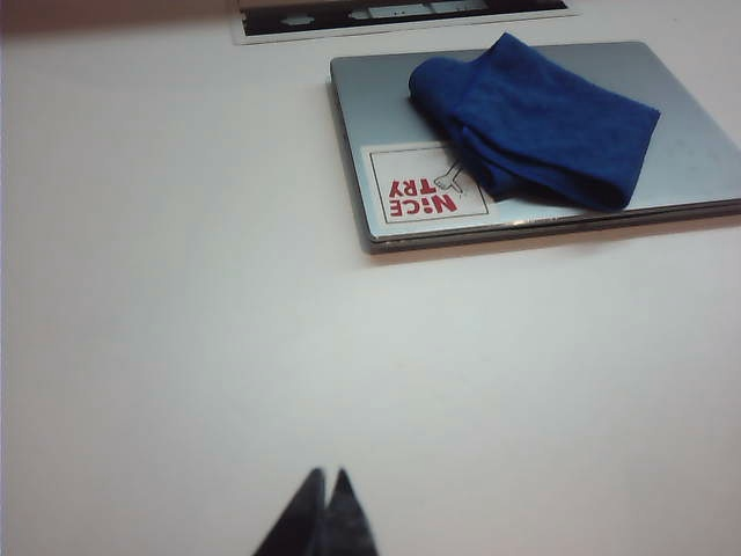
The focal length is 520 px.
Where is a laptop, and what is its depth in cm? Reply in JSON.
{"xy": [420, 199], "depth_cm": 39.1}
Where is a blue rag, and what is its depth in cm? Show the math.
Pixel: (526, 122)
Edges: (415, 70), (635, 184)
Size in pixels = √((635 − 415)² + (184 − 70)²) = 248 px
True size ≈ 20.2 cm
Distance from the camera = focal length × true size ÷ size in pixels = 520 × 20.2 ÷ 248 = 42.4 cm
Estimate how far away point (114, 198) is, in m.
0.405
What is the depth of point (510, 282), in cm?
37.2
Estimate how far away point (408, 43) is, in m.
0.566
